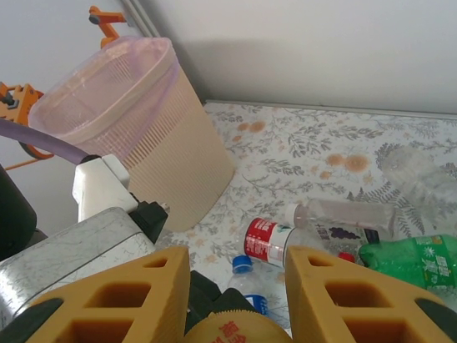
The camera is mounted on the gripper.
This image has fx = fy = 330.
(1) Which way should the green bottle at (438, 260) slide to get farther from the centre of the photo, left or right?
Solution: Right
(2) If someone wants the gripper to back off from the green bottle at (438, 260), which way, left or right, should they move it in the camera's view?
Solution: Left
